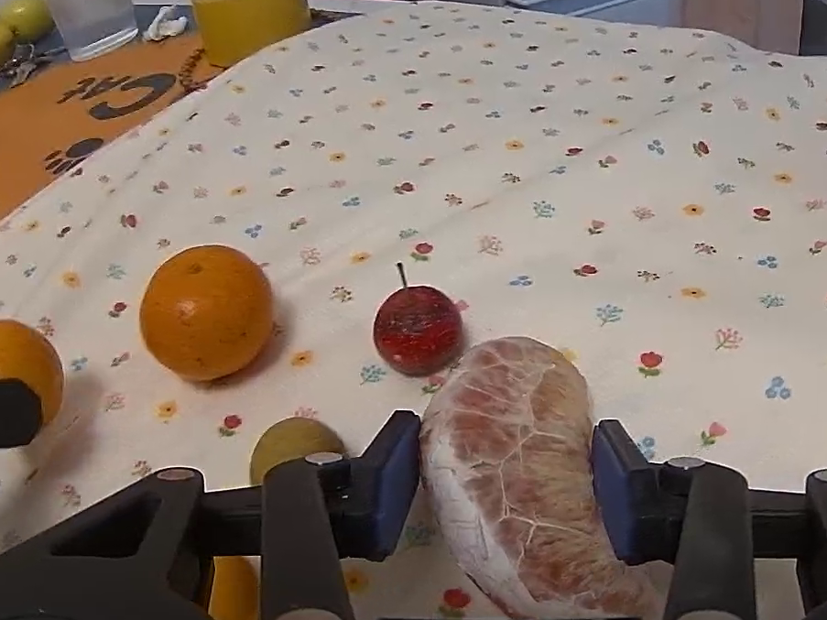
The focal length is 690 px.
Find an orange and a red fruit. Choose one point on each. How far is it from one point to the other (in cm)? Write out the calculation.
Orange: at (208, 304), depth: about 18.5 cm
Red fruit: at (417, 325), depth: about 19.2 cm
Gap in the image plane: about 6.2 cm
Depth gap = 19.2 - 18.5 = 0.7 cm
Distance = sqrt(gap in the image plane^2 + depth gap^2) = sqrt(6.2^2 + 0.7^2) = 6.2 cm
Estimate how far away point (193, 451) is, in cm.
18.0
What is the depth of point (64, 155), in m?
0.354
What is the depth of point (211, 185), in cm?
29.2
